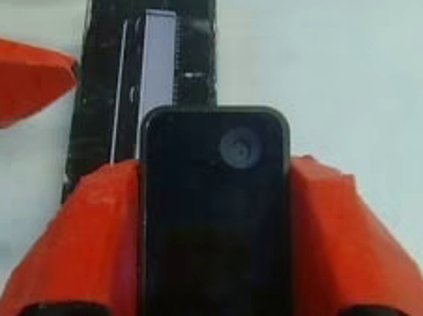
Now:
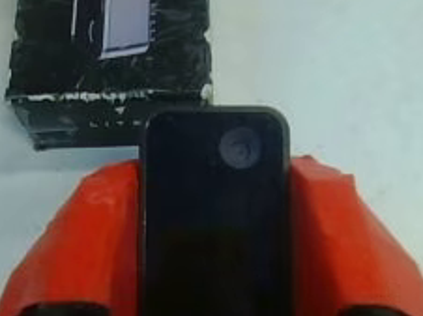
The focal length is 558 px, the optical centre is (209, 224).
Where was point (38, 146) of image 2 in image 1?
hidden
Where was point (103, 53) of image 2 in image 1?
hidden
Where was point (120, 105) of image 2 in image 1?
hidden
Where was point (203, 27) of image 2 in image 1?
hidden
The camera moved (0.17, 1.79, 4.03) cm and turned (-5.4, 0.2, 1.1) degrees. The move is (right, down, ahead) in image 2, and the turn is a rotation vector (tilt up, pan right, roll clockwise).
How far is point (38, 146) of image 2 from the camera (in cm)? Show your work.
Same point in image 1: hidden, so can't triangulate
Depth by eye ≈ 16.5 cm
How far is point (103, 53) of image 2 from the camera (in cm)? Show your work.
Same point in image 1: hidden, so can't triangulate
Depth by eye ≈ 14.9 cm
